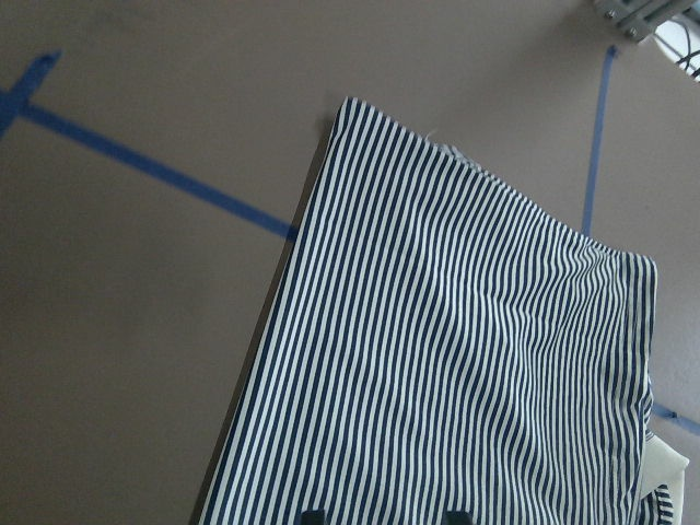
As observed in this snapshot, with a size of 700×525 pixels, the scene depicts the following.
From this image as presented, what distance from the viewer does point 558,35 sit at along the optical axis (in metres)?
0.479

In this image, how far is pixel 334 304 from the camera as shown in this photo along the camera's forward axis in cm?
31.2

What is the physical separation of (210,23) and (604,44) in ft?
1.301

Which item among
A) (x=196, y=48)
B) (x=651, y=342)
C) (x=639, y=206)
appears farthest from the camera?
(x=639, y=206)

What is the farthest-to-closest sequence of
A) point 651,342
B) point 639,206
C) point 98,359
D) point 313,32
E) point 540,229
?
point 639,206, point 651,342, point 540,229, point 313,32, point 98,359

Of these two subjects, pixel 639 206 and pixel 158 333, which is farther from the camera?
pixel 639 206

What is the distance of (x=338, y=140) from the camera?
34.0 cm

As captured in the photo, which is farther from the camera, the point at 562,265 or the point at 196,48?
the point at 562,265

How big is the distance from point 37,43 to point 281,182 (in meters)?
0.151

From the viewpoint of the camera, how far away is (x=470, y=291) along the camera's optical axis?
0.357m

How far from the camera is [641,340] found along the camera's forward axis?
41.8 cm

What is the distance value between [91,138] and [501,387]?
0.298 metres

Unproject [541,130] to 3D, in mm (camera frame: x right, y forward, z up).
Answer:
(165, 438, 116)

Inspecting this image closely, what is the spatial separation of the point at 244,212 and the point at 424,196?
5.08 inches

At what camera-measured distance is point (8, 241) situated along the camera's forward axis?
24.7 cm

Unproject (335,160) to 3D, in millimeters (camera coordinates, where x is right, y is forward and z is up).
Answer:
(-10, 335, 69)

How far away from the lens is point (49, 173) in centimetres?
26.2

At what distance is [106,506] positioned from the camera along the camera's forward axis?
239mm

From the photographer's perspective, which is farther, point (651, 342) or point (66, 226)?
point (651, 342)

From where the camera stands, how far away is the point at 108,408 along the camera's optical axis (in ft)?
0.817

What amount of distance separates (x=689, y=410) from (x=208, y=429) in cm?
40.9

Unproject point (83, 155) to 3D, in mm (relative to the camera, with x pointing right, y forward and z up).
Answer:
(-143, 272, 59)

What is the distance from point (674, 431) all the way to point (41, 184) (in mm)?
495
